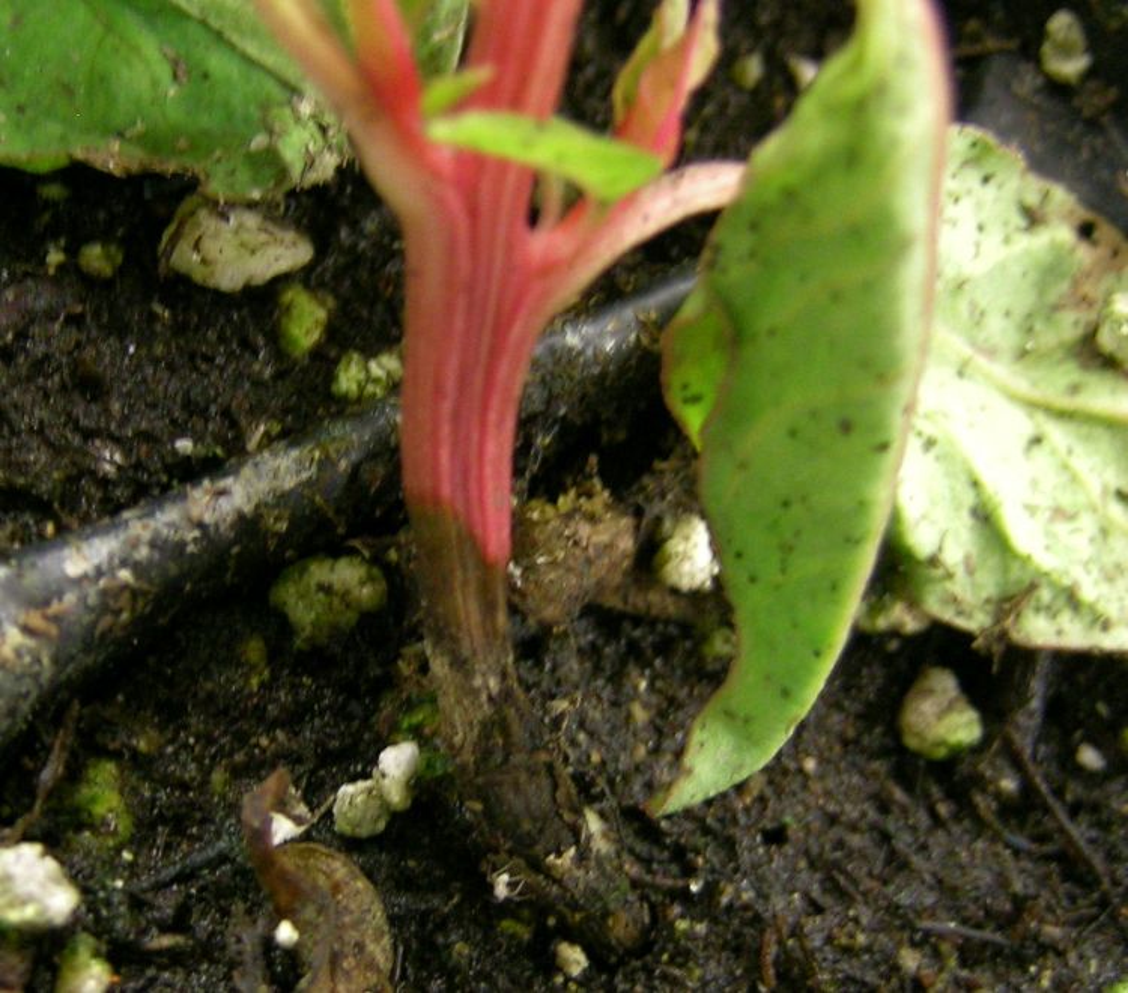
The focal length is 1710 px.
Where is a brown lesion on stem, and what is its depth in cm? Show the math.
Position in the image: (515, 747)
Edges: (412, 512), (605, 951)
Span in pixels = √((605 − 412)² + (951 − 512)²) = 480 px
Physical span ≈ 2.7 cm
Distance = focal length × physical span / span in pixels = 1710 × 2.7 / 480 = 9.6 cm
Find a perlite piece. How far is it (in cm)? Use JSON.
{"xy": [230, 245], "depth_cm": 11.1}
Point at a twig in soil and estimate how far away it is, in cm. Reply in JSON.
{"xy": [188, 865], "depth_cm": 10.3}
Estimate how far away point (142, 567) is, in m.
0.101
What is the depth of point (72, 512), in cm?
10.7
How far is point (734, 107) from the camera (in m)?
0.125
